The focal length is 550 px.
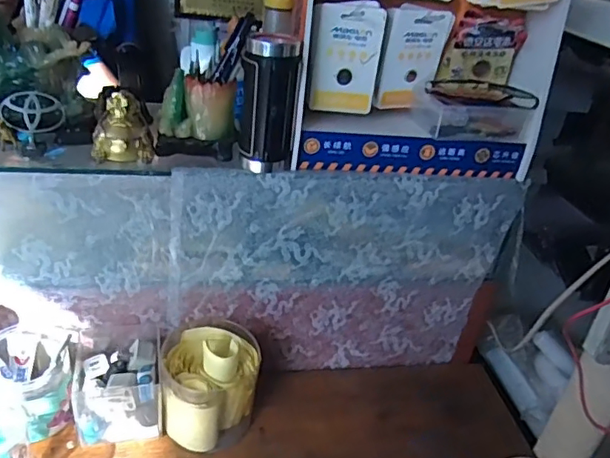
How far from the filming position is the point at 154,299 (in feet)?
2.373

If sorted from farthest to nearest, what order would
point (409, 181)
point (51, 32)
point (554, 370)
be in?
1. point (554, 370)
2. point (409, 181)
3. point (51, 32)

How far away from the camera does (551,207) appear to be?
1.484 m

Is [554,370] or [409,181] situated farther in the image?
[554,370]

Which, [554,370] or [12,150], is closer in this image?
[12,150]

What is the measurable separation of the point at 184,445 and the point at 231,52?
1.619ft

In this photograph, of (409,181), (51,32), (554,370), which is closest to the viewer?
(51,32)

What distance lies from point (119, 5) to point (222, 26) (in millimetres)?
427

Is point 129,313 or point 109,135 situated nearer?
point 109,135

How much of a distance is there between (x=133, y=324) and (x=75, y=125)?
0.272 metres

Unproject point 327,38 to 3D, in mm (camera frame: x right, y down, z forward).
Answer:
(27, -228, 661)

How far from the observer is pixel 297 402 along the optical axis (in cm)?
78.9

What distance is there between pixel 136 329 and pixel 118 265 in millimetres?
108

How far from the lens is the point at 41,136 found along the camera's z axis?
2.138ft

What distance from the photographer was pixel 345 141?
0.687 m

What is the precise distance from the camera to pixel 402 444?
74.5cm

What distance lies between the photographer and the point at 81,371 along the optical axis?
2.282ft

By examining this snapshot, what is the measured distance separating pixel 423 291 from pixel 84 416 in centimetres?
48.7

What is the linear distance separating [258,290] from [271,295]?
2.1 centimetres

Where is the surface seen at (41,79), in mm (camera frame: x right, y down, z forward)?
(-317, -179, 647)

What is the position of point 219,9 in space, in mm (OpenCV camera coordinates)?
(-346, -888, 2207)

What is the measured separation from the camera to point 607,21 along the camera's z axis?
2.344 feet

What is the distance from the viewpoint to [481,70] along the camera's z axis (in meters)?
0.755
